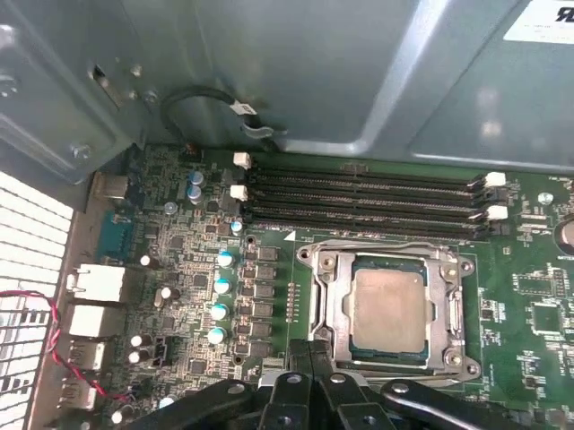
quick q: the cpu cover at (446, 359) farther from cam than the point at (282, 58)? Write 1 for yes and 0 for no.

1

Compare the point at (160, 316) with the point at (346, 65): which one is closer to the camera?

The point at (346, 65).

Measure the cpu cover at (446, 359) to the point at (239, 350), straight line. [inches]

About 4.3 inches.

